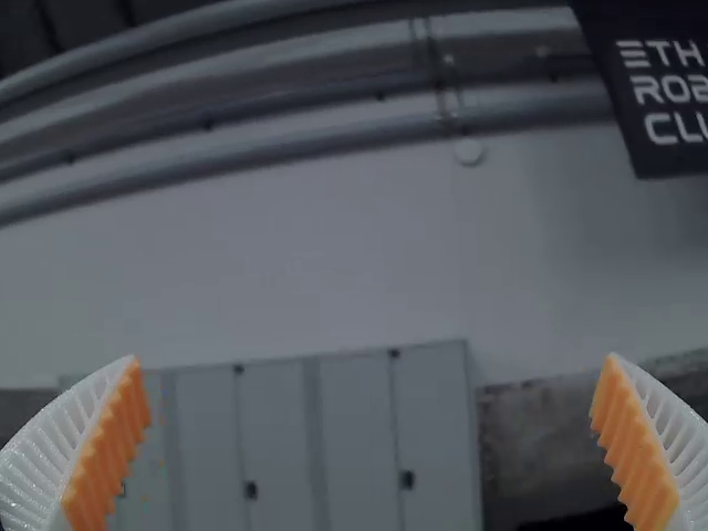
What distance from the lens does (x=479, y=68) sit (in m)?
4.456

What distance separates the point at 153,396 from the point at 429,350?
1884mm

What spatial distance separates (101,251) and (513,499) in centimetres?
366.8

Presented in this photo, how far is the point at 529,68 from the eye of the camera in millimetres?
4392

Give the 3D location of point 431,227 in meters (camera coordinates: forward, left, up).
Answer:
(4.311, -0.492, 0.350)

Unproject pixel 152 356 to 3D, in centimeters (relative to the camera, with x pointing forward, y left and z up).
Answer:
(425.9, 155.0, -58.9)

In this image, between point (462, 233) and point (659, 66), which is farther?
point (462, 233)

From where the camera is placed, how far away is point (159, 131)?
4.718 metres

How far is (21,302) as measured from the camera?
4.476 m

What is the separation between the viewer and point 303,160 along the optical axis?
4.517 m

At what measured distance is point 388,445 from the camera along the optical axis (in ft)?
11.884

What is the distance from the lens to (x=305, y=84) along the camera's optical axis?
179.80 inches

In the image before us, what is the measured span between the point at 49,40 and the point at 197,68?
161.7 cm

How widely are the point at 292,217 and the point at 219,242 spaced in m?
0.576

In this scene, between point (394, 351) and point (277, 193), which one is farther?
point (277, 193)

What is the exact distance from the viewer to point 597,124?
4380 millimetres

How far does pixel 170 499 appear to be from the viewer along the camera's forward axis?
146.60 inches

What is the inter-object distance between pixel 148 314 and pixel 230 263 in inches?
29.41

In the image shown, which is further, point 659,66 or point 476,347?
point 476,347

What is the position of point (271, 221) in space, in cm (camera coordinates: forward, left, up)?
(442.2, 65.9, 40.1)

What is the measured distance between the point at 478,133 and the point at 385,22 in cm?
113.4
